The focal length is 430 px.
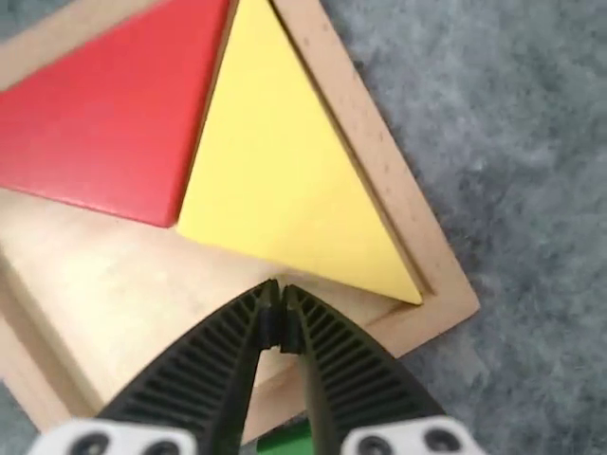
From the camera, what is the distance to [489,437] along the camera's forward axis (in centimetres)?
13.1

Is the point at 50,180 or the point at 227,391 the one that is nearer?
the point at 227,391

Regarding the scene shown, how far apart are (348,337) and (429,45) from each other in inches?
3.22

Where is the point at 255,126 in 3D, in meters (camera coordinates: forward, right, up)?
(0.112, -0.015, 0.027)

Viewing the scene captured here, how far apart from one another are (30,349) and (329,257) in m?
0.086

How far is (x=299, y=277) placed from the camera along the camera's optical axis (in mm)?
123

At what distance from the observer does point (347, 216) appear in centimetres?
11.6

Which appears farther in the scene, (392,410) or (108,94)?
(108,94)

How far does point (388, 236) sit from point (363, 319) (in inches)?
1.05

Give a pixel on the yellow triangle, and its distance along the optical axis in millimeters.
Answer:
(276, 181), 114 millimeters

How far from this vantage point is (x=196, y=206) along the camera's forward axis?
0.113 m

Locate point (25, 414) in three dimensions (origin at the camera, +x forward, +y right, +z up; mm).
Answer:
(123, -83, -54)

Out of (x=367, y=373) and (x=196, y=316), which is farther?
(x=196, y=316)

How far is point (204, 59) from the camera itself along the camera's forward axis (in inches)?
4.34

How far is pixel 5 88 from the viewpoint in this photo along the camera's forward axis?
0.109m

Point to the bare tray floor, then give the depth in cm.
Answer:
(105, 295), 12.0 cm

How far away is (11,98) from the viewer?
0.108 m

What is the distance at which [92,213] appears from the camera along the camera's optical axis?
11.7cm

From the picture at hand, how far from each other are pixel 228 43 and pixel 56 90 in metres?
0.045
